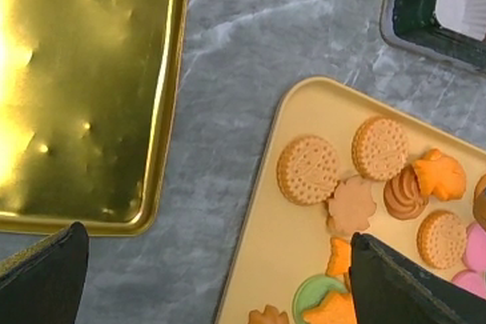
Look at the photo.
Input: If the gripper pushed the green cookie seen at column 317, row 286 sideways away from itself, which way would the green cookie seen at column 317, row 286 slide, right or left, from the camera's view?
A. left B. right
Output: B
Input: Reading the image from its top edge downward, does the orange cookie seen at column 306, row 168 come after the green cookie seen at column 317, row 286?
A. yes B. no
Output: B
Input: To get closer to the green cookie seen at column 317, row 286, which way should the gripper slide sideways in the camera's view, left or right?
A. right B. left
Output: A
